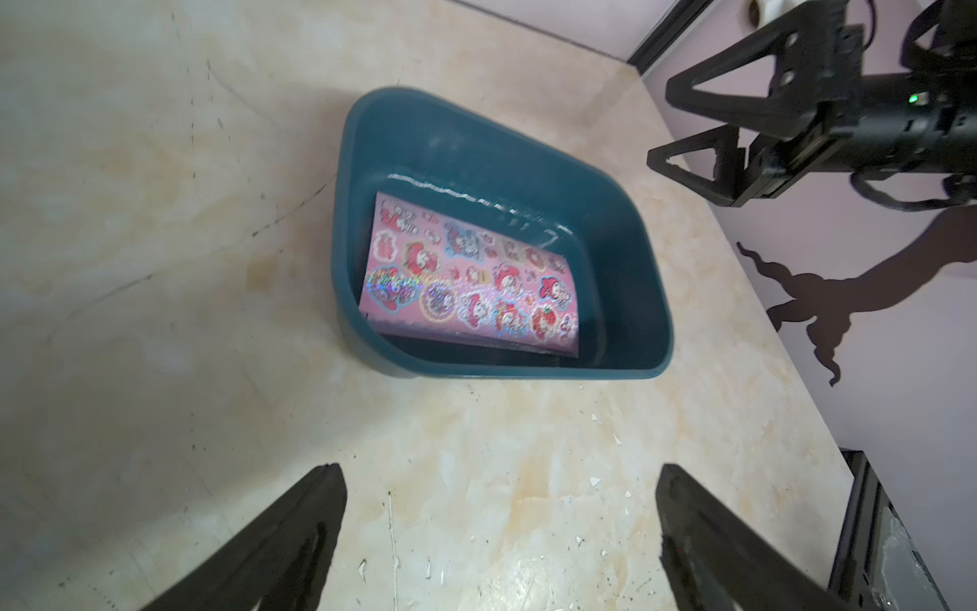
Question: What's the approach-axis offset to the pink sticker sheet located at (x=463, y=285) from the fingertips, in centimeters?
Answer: 15.9

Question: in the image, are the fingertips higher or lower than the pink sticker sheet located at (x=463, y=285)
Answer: lower

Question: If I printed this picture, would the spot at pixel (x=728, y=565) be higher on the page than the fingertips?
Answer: no

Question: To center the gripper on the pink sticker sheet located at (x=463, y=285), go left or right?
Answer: left

